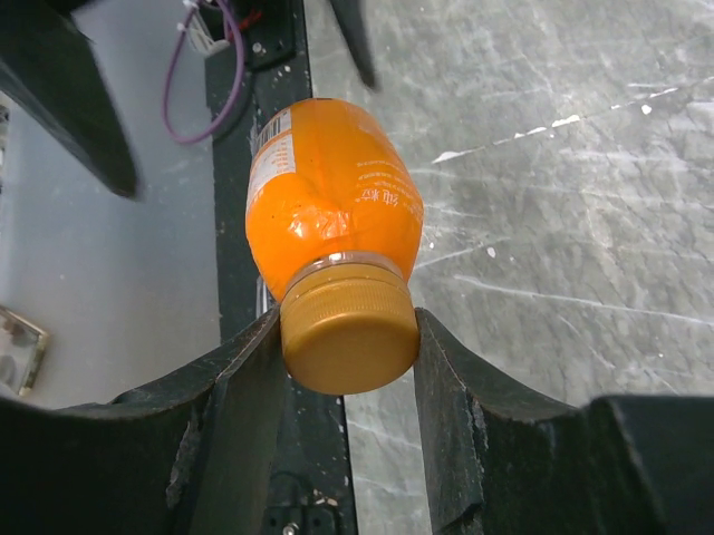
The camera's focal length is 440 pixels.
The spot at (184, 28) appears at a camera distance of 51 cm.
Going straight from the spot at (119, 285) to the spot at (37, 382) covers 16 cm.
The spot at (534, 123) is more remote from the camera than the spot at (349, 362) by 21 cm.
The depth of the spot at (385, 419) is 33 cm.
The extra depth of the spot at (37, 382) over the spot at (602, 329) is 22 cm.
